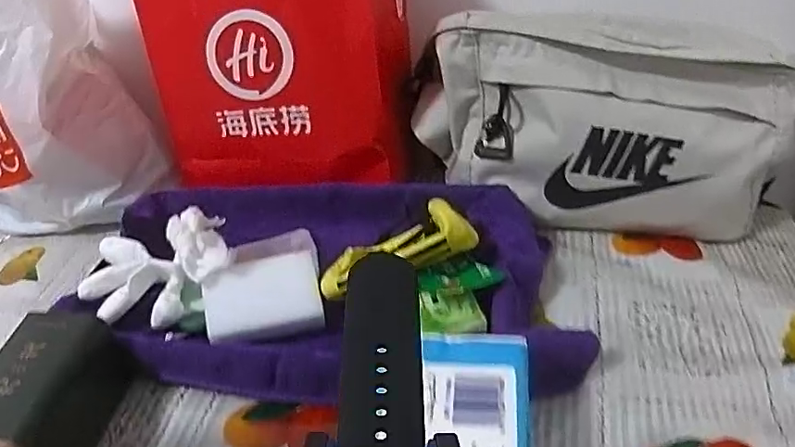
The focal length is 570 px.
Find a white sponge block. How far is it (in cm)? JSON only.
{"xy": [268, 295], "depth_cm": 38.0}
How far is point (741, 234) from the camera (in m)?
0.450
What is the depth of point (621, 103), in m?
0.409
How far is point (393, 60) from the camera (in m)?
0.480
